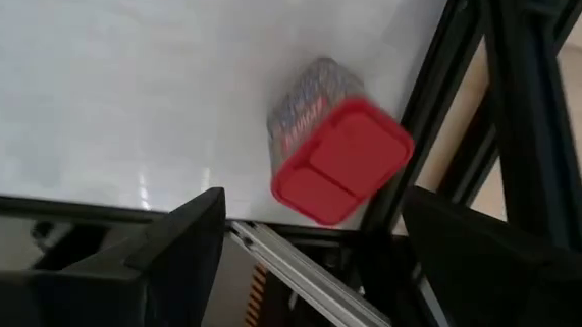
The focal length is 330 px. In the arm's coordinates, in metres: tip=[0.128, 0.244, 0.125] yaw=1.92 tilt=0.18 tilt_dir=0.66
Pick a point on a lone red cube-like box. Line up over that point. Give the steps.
Lone red cube-like box: at (338, 159)
Going straight down, the gripper lands at: (304, 132)
Gap right in the picture: about 0.016 m
Gap up in the picture: about -0.012 m
Picture right, in the arm's axes = (cos(yaw), sin(yaw)) = (cos(1.92), sin(1.92)) = (-0.342, 0.940)
Picture up, in the arm's axes = (-sin(yaw), cos(yaw)) = (-0.940, -0.342)
Move = gap right * picture right + gap up * picture up = 0.016 * (-0.342, 0.940) + (-0.012) * (-0.940, -0.342) = (0.006, 0.019) m
Goal = tip + move = (0.128, 0.244) + (0.006, 0.019) = (0.134, 0.263) m
Length of the move = sqrt(0.006^2 + 0.019^2) = 0.01992 m
Lined up before moving (within 0.02 m)? 0.01992 < 0.02, so yes
